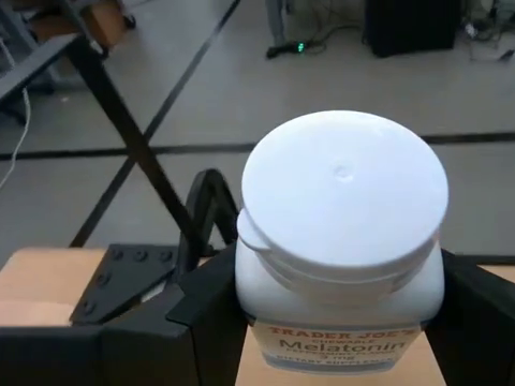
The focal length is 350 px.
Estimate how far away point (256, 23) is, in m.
2.708
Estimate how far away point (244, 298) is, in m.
0.079
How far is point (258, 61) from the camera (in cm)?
228.2
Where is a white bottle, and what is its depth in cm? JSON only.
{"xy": [338, 272], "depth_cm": 6.0}
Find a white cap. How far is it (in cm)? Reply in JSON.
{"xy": [346, 193], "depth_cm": 6.5}
